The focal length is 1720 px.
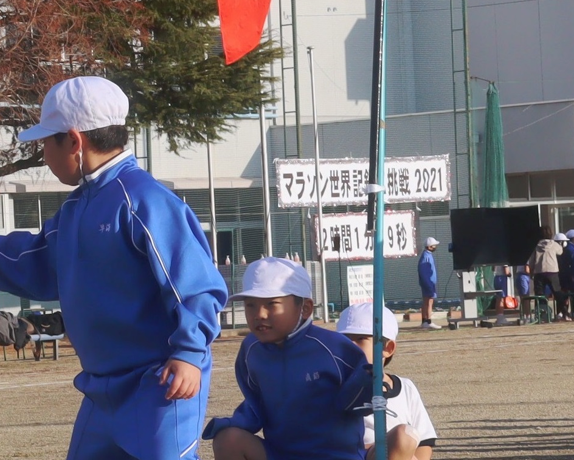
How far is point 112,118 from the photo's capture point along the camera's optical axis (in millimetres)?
5494

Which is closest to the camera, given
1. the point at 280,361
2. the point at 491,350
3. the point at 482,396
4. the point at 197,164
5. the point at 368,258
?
the point at 280,361

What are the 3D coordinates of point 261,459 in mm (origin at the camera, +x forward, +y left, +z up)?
(6886, 101, -918)

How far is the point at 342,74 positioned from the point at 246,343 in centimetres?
4020

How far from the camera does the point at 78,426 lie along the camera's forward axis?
550cm

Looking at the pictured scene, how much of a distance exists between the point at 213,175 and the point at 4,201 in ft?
16.8

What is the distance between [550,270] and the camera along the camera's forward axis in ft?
111

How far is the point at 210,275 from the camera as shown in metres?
5.28

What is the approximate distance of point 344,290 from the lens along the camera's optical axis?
34.6 metres

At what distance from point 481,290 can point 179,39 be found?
325 inches

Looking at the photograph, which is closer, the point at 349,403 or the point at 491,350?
the point at 349,403

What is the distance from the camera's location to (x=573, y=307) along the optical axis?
34.3 meters

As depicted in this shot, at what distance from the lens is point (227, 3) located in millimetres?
7022

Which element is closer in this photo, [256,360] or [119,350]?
[119,350]

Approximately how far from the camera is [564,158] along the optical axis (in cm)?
4426

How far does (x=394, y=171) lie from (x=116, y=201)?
2549 cm

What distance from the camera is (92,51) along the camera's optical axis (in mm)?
29255

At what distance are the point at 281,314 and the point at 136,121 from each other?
27.2 metres

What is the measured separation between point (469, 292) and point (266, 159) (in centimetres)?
500

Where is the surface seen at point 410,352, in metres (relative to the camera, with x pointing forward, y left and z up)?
(24.33, -1.74, -1.73)

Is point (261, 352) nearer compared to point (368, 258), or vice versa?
point (261, 352)

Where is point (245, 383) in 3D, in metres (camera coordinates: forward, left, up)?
(7.02, 0.17, -0.63)

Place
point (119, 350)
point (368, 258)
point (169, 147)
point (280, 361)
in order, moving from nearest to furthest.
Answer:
point (119, 350), point (280, 361), point (368, 258), point (169, 147)
